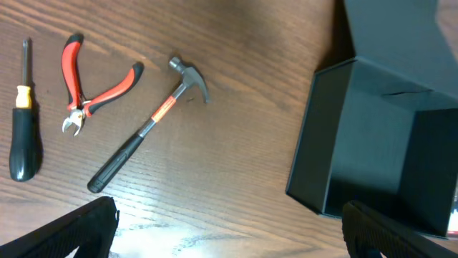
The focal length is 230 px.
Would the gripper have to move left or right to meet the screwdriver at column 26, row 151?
left

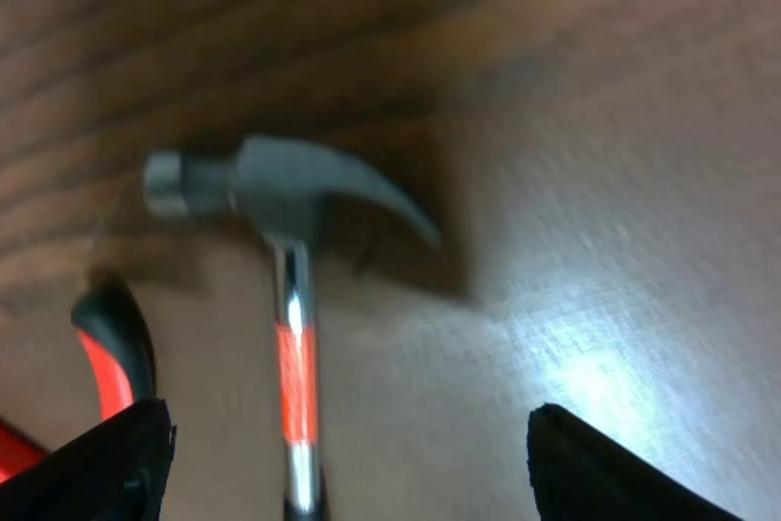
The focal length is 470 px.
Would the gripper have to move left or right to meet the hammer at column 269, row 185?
left

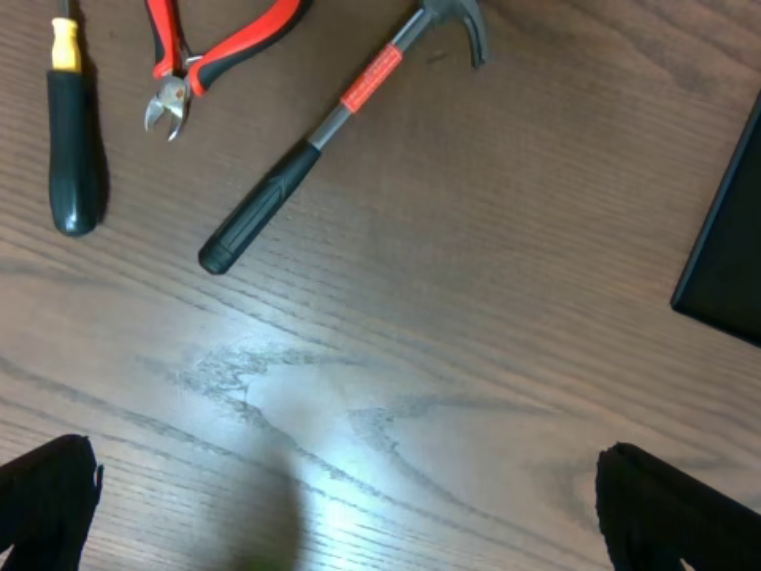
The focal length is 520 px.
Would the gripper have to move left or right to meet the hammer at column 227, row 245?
left

